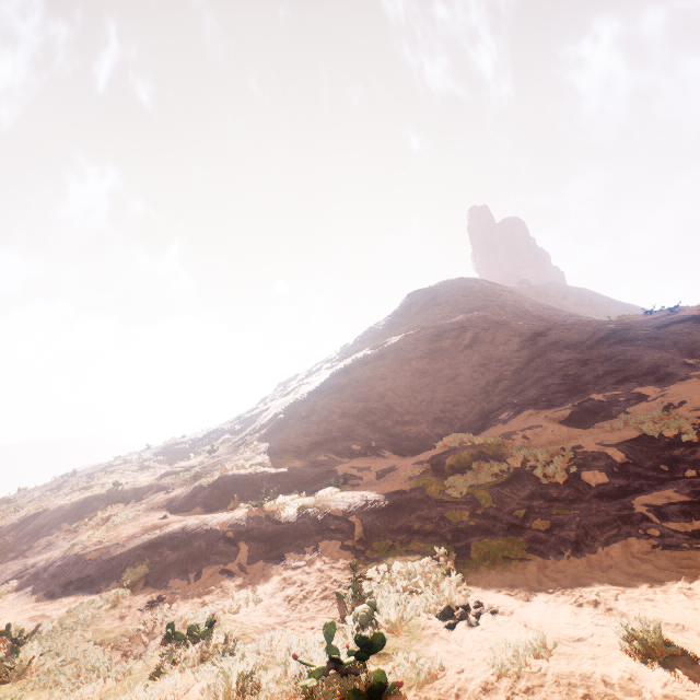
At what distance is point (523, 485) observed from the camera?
8008mm

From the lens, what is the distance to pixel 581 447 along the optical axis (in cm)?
841

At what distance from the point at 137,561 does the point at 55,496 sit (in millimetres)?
20932

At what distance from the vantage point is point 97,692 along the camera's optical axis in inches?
183

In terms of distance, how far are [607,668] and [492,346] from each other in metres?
15.7

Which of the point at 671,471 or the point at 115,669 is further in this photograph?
the point at 671,471

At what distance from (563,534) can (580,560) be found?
663 mm

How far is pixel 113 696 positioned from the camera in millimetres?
4734

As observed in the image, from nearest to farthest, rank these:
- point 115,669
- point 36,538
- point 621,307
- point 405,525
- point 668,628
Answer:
point 668,628
point 115,669
point 405,525
point 36,538
point 621,307

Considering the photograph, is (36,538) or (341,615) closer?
(341,615)

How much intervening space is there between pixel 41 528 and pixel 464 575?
69.8 feet

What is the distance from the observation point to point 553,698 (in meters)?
3.25

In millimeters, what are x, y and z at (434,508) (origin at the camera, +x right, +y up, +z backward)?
(2004, -3736, -8273)

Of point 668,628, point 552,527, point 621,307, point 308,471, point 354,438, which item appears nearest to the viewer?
point 668,628

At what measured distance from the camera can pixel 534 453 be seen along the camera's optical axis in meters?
8.79

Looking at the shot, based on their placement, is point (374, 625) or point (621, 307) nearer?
point (374, 625)

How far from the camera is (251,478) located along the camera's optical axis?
13344 millimetres

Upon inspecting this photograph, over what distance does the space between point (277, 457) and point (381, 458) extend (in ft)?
15.3

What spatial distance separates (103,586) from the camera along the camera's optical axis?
31.5 feet

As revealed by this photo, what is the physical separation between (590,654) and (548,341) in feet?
48.9

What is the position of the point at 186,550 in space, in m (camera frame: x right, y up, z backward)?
(-4.46, -5.47, -9.55)

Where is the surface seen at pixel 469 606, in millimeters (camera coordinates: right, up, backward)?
(1811, -3879, -5293)

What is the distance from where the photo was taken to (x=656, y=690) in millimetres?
3133
